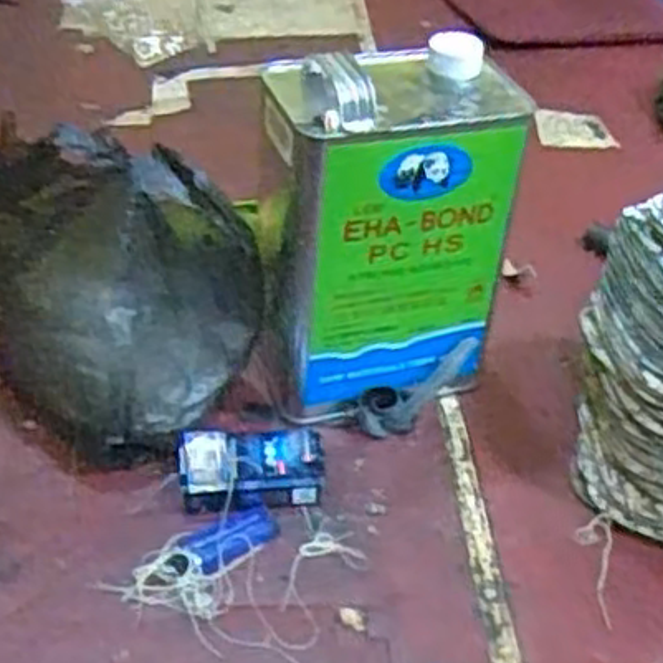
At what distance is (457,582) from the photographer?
2.346 ft

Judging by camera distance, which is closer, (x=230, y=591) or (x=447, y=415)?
(x=230, y=591)

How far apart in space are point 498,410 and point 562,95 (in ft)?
2.24

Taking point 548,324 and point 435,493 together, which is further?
point 548,324

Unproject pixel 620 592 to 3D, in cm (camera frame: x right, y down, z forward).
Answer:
(19.3, 17.4, 71.3)

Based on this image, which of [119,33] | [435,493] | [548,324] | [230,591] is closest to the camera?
[230,591]

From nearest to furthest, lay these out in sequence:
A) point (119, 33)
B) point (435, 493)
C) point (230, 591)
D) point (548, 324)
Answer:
point (230, 591), point (435, 493), point (548, 324), point (119, 33)

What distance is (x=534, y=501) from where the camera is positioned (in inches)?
30.34

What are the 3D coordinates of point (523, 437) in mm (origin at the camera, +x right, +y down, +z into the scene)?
(148, 82, 828)

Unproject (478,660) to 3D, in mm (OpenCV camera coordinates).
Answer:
(91, 202, 663)

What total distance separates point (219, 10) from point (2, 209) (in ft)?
2.83

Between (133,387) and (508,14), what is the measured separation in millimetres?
1002

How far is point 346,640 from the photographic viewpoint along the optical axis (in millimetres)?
673

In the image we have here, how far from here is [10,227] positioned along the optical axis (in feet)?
2.49

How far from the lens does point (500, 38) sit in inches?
59.02

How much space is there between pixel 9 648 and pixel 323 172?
1.150 ft

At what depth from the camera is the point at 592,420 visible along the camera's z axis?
0.81 metres

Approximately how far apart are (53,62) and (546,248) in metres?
0.74

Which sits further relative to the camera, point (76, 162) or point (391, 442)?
point (391, 442)

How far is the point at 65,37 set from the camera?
1.46 metres

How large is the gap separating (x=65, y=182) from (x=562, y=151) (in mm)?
687

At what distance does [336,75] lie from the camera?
717 millimetres

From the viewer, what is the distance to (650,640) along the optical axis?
26.82 inches
